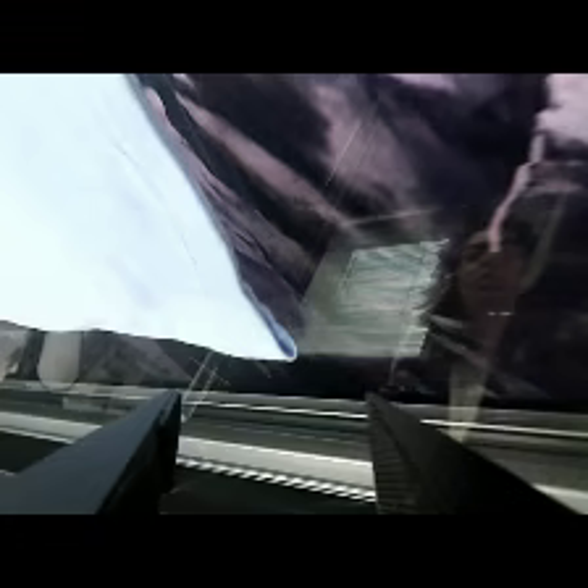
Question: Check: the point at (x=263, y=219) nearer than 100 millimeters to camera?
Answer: no

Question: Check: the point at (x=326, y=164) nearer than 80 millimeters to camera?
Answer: no

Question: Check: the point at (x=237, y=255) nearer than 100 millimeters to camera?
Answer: no

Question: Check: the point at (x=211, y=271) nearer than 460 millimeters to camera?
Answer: yes

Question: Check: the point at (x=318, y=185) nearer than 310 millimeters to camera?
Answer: yes

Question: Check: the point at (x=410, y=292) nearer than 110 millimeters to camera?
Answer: no

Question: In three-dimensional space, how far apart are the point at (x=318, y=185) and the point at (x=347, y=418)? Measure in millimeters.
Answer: 137 millimeters

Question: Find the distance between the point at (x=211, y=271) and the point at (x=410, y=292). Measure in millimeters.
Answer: 79 millimeters

